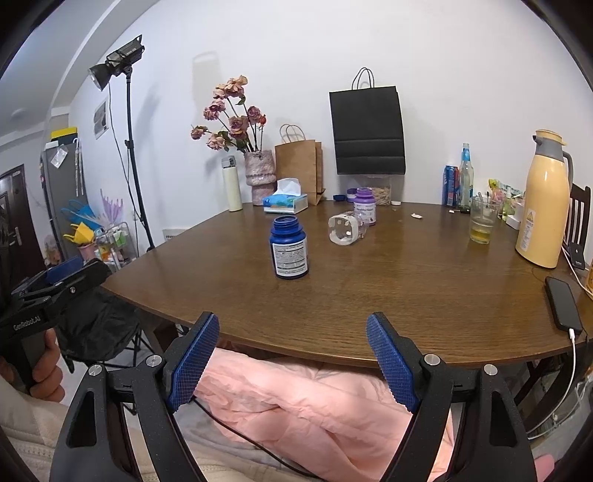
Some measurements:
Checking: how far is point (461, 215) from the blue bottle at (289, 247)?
0.671 m

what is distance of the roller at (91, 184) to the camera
Roller not found

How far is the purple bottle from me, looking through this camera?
0.563 m

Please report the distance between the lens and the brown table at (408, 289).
0.313 m

